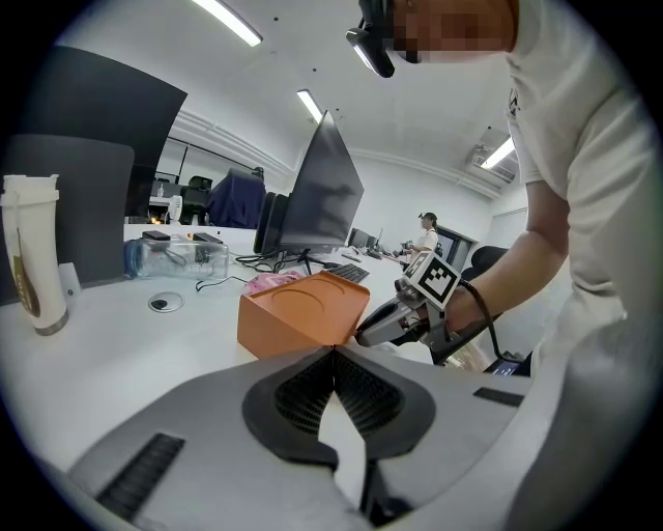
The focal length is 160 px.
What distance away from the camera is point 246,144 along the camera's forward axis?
237.4cm

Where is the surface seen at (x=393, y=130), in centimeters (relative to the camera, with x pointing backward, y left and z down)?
(-266.2, -134.6, -295.1)

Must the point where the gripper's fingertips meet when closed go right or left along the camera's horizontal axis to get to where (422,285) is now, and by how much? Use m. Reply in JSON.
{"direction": "right", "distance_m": 0.122}

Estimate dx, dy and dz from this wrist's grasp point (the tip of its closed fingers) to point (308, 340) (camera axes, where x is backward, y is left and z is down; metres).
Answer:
(-0.045, 0.033, 0.027)

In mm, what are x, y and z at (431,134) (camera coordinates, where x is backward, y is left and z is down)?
(-2320, -2048, -2683)

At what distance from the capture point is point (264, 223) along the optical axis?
52.8cm

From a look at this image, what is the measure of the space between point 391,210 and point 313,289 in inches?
141.66

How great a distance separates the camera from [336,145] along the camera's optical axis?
1.312 feet

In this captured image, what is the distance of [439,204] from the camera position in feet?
9.750

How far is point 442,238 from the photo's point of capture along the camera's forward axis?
328.9cm

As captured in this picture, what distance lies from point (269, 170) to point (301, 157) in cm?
102.6

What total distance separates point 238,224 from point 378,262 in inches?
51.56

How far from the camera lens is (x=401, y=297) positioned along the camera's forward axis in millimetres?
265

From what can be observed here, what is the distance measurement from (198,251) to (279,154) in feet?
14.284

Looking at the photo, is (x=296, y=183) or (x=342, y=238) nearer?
(x=296, y=183)

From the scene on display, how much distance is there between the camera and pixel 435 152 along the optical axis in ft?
9.003

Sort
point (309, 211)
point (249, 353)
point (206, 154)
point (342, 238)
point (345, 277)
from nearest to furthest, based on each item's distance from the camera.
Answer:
point (249, 353) < point (309, 211) < point (345, 277) < point (342, 238) < point (206, 154)

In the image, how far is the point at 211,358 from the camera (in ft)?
0.521

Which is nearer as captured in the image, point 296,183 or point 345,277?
point 296,183

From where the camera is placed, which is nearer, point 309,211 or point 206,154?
point 309,211

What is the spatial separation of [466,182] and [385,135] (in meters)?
2.069

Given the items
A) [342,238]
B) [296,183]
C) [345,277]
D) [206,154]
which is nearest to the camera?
[296,183]

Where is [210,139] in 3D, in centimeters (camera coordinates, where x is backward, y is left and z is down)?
(-198.9, 223.1, -232.7)

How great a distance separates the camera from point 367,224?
3.575 metres

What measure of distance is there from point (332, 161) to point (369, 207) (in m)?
3.362

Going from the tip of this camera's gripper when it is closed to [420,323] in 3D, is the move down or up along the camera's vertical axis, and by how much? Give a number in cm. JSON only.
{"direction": "down", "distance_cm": 3.9}

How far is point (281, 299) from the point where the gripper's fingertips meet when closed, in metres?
0.149
